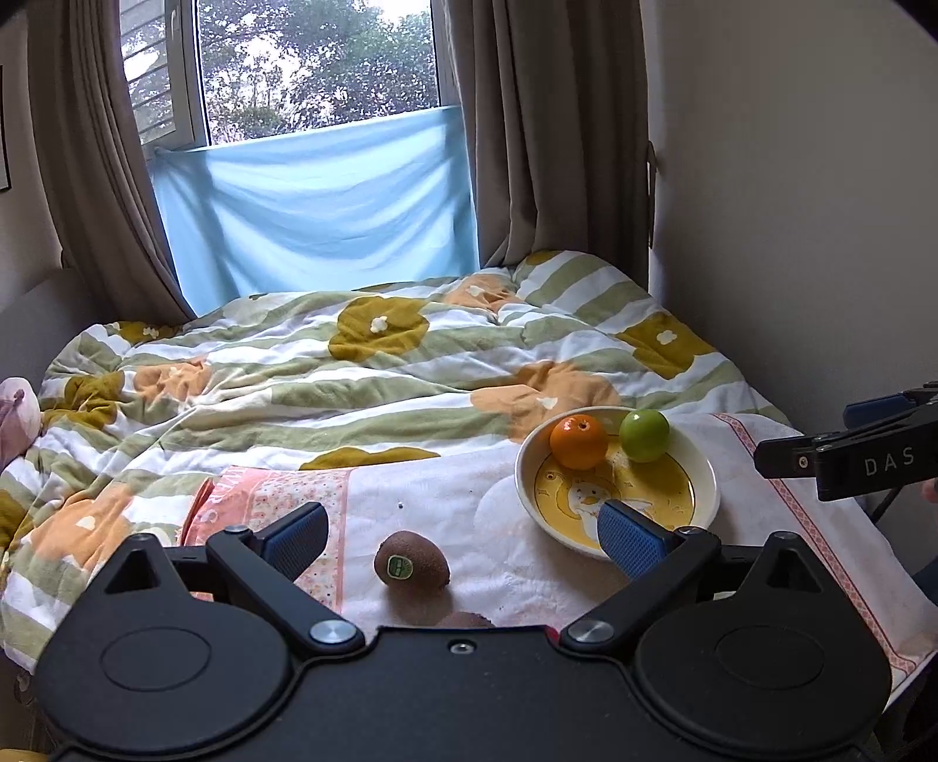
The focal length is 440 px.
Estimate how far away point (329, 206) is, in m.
1.39
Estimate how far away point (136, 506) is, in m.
0.67
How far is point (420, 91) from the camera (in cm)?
122.7
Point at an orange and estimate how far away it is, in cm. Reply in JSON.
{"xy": [578, 440], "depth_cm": 41.0}
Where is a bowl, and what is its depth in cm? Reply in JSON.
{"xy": [675, 490], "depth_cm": 39.2}
